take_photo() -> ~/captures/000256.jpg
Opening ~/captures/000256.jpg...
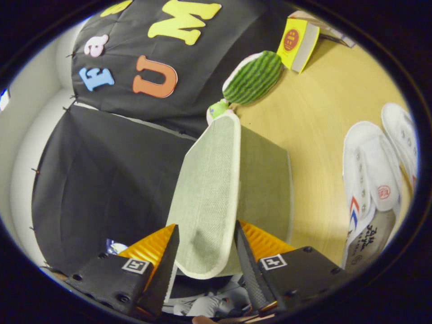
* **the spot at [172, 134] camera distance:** 107.6 cm
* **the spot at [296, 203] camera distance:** 22.8 cm
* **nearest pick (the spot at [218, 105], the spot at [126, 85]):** the spot at [218, 105]
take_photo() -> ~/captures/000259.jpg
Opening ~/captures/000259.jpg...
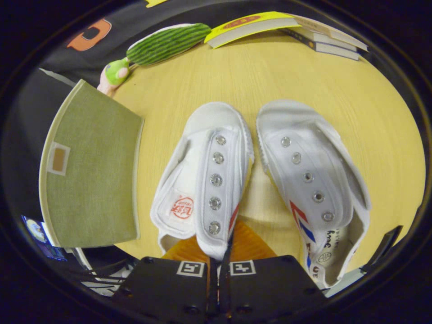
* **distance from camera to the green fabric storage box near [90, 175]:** 15.4 cm
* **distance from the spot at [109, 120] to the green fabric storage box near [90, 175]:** 10.9 cm
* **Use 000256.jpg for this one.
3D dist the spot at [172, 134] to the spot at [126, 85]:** 57.4 cm
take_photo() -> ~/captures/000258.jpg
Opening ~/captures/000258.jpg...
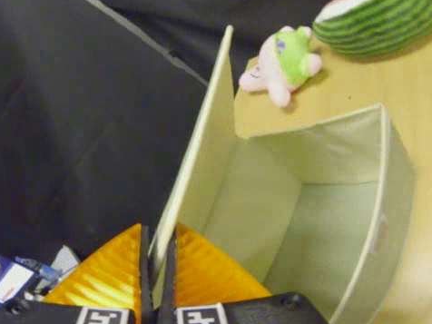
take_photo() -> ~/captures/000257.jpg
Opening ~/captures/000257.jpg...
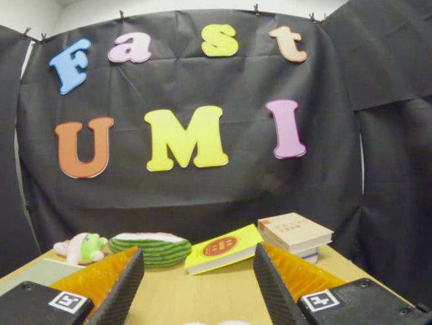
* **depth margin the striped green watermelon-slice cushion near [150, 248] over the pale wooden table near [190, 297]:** 15.5 cm
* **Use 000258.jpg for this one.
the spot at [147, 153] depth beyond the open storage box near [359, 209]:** 62.4 cm
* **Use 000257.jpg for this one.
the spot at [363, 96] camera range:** 93.4 cm
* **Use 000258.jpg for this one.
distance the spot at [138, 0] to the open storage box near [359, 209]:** 98.0 cm
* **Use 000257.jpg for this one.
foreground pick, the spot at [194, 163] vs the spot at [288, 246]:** the spot at [288, 246]
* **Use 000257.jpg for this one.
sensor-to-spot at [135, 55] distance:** 100.0 cm
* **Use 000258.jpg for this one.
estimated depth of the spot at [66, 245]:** 90.3 cm
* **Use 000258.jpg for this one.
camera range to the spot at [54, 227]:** 87.9 cm
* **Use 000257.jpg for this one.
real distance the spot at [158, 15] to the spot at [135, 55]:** 39.6 cm
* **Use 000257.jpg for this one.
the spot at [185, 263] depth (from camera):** 64.3 cm
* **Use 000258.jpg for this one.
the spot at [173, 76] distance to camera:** 103.7 cm
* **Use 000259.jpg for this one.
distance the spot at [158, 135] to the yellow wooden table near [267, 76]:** 22.6 cm
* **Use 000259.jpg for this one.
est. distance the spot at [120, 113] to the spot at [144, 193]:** 17.1 cm
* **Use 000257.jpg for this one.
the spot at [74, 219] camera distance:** 90.0 cm
